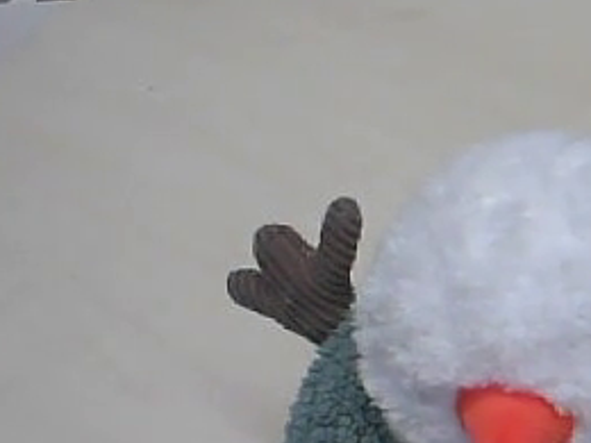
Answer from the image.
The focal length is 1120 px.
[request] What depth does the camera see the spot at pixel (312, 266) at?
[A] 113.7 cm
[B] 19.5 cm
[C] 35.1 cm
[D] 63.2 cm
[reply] C
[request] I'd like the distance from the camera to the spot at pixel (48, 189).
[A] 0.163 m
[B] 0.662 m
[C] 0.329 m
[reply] B
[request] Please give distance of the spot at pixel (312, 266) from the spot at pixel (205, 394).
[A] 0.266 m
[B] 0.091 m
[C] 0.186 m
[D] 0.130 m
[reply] C
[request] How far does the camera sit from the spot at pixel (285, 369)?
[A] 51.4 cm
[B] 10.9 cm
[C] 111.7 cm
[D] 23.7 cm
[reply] A
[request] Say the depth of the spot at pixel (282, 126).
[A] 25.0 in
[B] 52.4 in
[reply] A
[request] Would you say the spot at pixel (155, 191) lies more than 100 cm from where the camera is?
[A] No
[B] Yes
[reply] A
